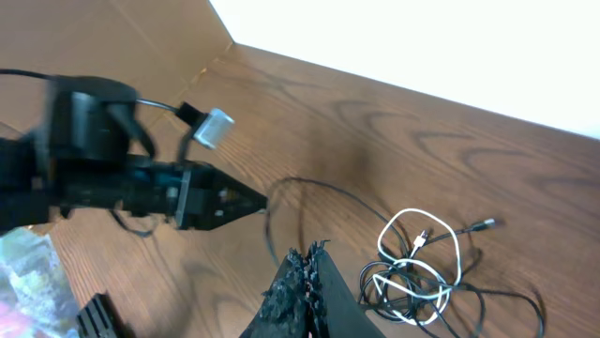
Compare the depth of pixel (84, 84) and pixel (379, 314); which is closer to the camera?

pixel (84, 84)

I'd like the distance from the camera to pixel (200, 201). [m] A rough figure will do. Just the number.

0.31

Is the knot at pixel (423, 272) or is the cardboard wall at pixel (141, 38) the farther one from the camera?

cardboard wall

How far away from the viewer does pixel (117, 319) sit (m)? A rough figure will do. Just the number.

0.61

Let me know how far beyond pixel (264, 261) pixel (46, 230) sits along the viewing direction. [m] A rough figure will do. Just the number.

0.29

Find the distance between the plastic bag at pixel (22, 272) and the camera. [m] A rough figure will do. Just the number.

0.86

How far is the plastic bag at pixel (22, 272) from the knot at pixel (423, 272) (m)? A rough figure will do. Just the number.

1.07

